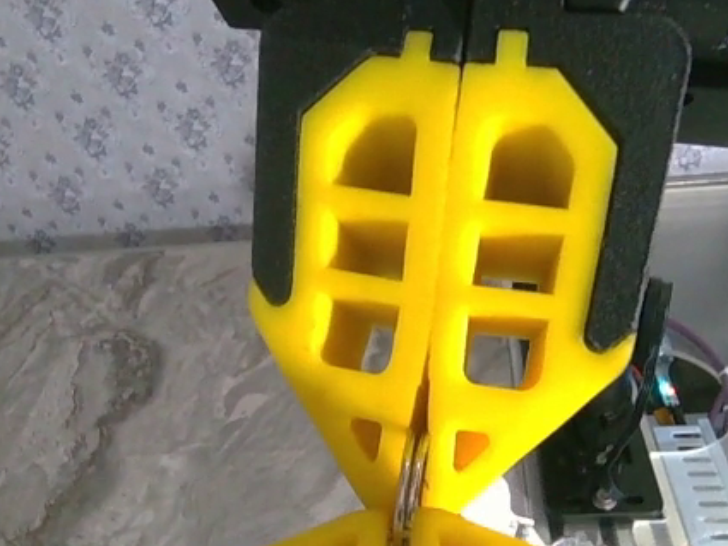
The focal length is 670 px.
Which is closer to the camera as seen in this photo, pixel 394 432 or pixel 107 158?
pixel 394 432

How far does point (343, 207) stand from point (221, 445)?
17.06 inches

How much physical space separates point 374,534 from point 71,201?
806mm

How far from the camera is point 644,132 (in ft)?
0.261

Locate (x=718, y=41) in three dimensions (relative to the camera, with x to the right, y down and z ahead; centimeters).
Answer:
(5.7, -3.7, 10.6)

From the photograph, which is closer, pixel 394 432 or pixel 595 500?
pixel 394 432

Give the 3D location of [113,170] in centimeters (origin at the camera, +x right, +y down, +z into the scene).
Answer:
(-28.2, -11.6, 77.1)

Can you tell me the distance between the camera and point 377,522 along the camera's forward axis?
8.2 cm

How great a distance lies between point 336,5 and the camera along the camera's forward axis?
8.8cm

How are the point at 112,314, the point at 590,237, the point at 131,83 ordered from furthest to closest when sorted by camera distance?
the point at 131,83 → the point at 112,314 → the point at 590,237

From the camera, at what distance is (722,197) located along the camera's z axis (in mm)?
665

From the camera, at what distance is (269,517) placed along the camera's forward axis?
0.433 metres

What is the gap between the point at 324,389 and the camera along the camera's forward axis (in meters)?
0.093

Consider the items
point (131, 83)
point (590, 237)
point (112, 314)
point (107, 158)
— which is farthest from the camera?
point (107, 158)

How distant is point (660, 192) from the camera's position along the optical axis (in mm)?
80

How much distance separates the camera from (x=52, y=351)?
1.980 feet

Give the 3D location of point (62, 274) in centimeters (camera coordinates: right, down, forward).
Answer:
(-31.4, 0.2, 70.9)

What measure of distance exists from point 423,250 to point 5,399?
572 millimetres

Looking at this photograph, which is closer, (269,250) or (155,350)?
(269,250)

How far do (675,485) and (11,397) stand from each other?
1.681 feet

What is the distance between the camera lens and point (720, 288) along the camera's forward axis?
1.823ft

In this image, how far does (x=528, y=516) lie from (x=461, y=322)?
1.180 ft
